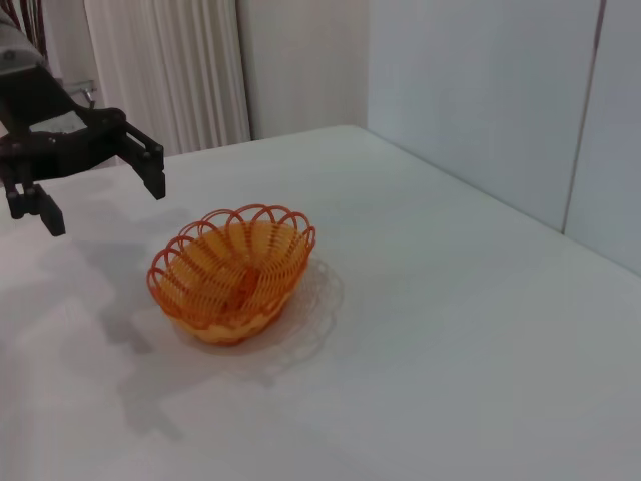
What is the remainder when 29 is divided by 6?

The remainder is 5.

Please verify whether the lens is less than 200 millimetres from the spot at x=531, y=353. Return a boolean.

false

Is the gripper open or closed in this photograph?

The gripper is open.

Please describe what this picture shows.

The picture shows an orange woven basket with a looped rim resting on a white surface, with a dark robotic gripper at the left and pale panels and folded fabric in the background.

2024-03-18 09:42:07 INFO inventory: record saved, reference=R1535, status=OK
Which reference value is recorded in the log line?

The recorded reference value is R1535.

